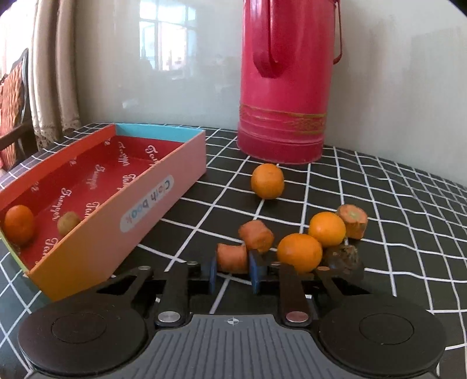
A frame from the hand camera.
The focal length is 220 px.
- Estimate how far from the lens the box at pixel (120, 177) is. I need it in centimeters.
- approximately 26.7 centimeters
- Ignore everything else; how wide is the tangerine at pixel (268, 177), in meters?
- approximately 0.034 meters
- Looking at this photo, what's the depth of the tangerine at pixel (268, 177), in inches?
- approximately 8.5 inches
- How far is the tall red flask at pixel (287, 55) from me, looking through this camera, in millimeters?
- approximately 225 millimeters
